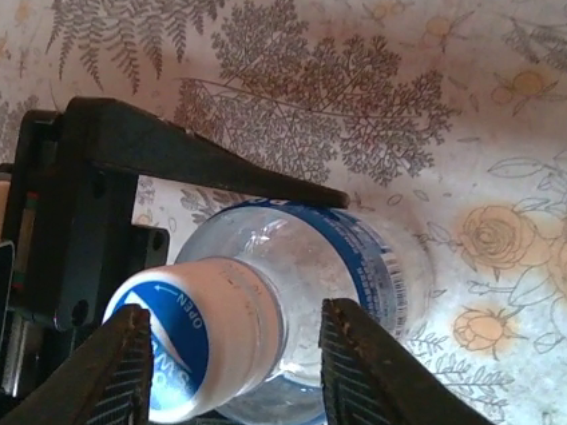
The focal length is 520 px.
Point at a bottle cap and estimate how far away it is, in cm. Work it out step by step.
Position in the image: (215, 321)
Endpoints: (171, 265), (229, 398)
Size in pixels = √((229 - 171)² + (398 - 265)²) = 145 px
True size ≈ 2.9 cm
Depth = focal length · true size / size in pixels = 520 · 2.9 / 145 = 10.4 cm
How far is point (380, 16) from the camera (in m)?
0.26
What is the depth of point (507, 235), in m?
0.22
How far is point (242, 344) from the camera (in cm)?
10.4
